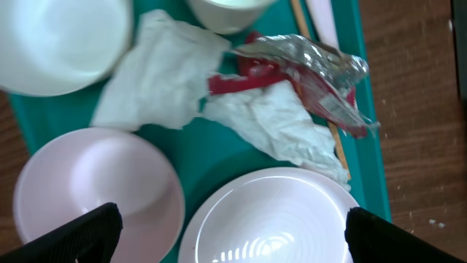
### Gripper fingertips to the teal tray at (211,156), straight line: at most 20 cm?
yes

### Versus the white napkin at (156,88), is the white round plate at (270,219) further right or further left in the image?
right

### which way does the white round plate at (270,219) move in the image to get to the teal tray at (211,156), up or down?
up

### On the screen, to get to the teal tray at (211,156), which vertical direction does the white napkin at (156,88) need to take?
down

